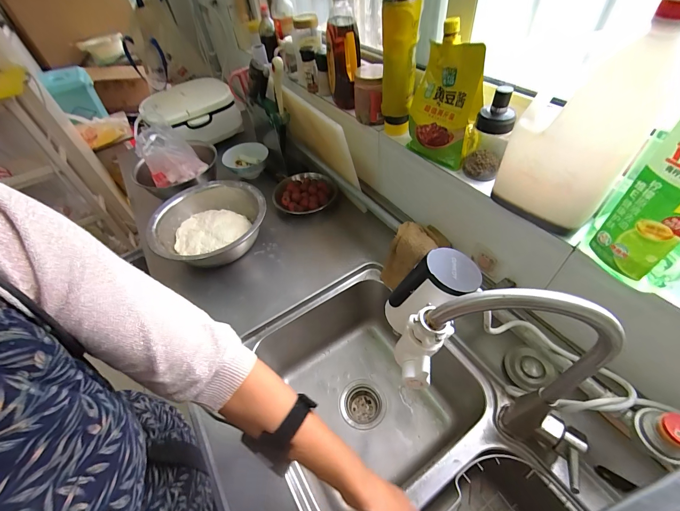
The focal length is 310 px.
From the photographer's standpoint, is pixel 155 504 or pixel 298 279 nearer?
pixel 155 504

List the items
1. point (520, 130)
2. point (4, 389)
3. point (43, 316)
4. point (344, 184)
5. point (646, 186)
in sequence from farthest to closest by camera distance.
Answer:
1. point (344, 184)
2. point (520, 130)
3. point (646, 186)
4. point (43, 316)
5. point (4, 389)

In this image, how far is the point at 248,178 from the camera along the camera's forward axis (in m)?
1.138

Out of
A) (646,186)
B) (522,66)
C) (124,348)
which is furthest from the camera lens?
(522,66)

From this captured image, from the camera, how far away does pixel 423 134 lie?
0.683m

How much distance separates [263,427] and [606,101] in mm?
578

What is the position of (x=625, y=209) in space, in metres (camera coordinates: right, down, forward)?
(0.371, -0.059, 0.399)

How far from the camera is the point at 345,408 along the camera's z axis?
77.4 centimetres

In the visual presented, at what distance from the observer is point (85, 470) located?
0.214 m

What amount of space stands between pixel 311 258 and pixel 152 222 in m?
0.449

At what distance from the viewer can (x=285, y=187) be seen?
1.092 m

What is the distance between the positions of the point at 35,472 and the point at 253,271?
2.161ft

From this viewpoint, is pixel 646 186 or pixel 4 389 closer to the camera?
pixel 4 389

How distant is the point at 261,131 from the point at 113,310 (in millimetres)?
1255

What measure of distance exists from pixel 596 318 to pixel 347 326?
66.2 centimetres

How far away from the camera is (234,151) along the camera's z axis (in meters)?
1.224

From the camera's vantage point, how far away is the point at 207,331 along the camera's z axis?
0.331m

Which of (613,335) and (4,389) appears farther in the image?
(613,335)

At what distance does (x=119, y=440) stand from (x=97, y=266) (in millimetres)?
142

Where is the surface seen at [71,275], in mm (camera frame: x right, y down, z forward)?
(-196, 15, 224)

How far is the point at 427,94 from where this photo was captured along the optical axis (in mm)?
691

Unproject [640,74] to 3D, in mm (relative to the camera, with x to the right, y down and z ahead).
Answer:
(360, -216, 368)

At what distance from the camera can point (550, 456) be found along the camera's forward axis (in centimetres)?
50.0
